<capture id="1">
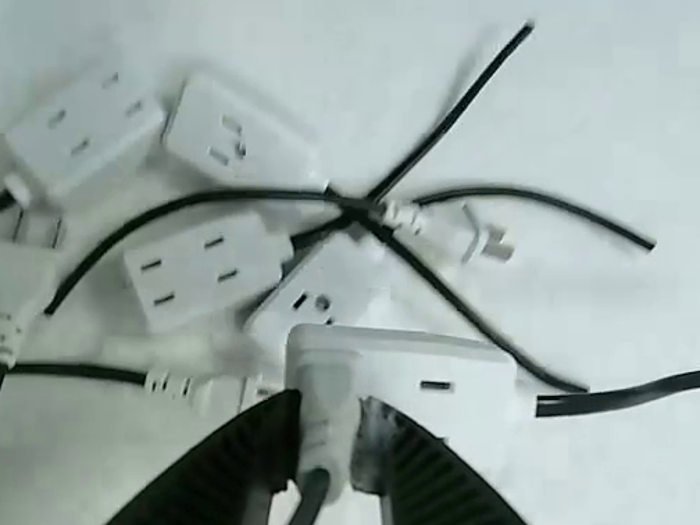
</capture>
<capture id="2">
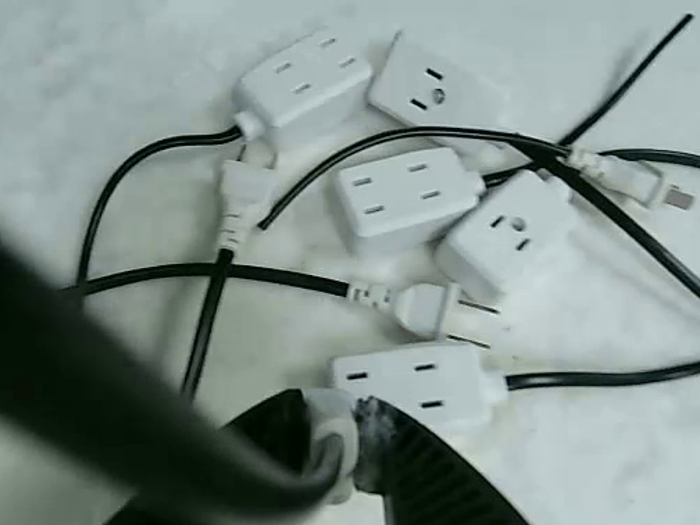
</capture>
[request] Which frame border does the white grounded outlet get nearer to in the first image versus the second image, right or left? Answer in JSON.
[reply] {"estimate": "left"}
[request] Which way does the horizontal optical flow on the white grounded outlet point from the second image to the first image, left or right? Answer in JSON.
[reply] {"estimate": "left"}
